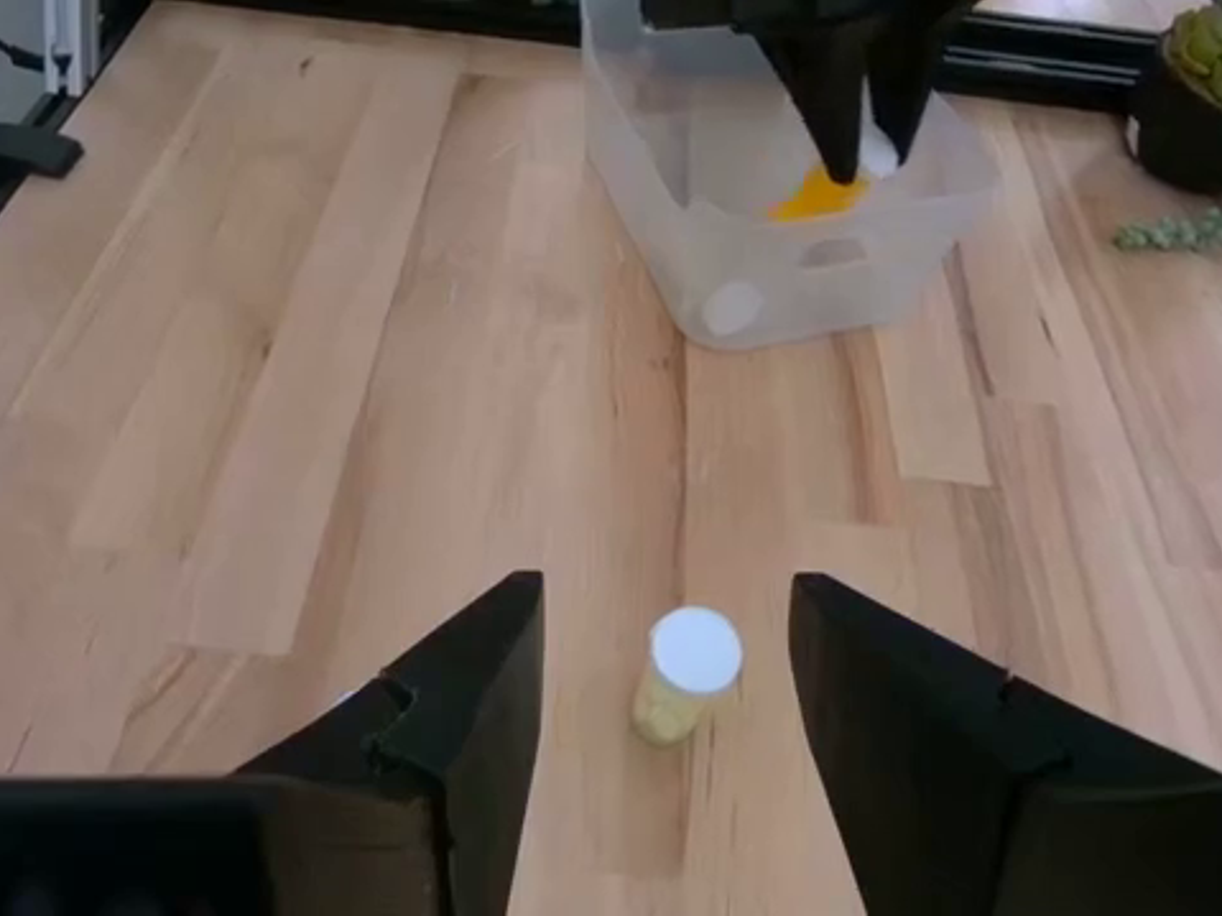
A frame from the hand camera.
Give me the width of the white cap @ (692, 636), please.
approx. 2.6 centimeters
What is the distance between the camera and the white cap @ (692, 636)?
approx. 23.9 centimeters
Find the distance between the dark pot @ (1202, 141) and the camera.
approx. 46.1 centimeters
